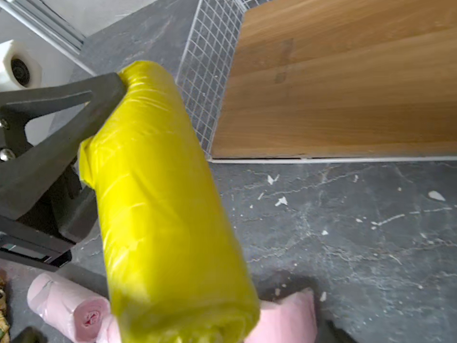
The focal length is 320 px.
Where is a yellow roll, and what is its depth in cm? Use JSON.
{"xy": [180, 285], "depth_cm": 10.2}
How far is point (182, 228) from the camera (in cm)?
11.2
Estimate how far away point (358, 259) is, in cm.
23.4
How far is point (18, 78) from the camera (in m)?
0.23
